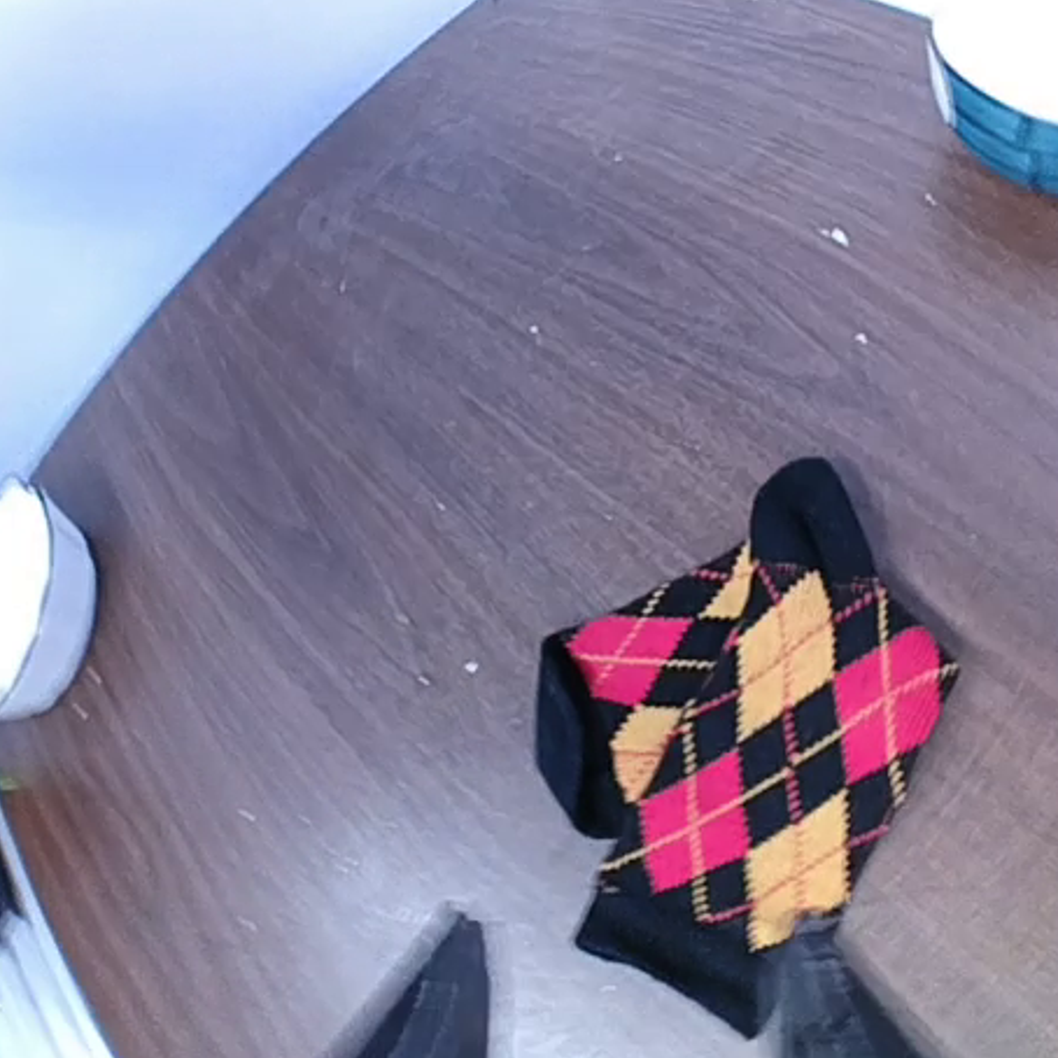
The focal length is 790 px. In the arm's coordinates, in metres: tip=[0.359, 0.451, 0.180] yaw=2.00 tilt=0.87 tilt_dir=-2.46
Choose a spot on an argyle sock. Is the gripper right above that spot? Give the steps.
Argyle sock: pixel (735, 725)
Where the gripper would land: (773, 887)
Error right in the image ≈ -0.009 m
Error up in the image ≈ 0.054 m
Image right, in the arm's axes = (cos(yaw), sin(yaw)) = (cos(2.00), sin(2.00)) = (-0.416, 0.909)
Image up, in the arm's axes = (-sin(yaw), cos(yaw)) = (-0.909, -0.416)
Move = error right · image right + error up · image up = -0.009 · (-0.416, 0.909) + 0.054 · (-0.909, -0.416) = (-0.045, -0.031) m
Target = tip + move = (0.359, 0.451) + (-0.045, -0.031) = (0.314, 0.420) m
Distance to move = √((-0.045)² + (-0.031)²) = 0.055 m
Lined up (within 0.02 m)? 0.055 ≥ 0.02, so no
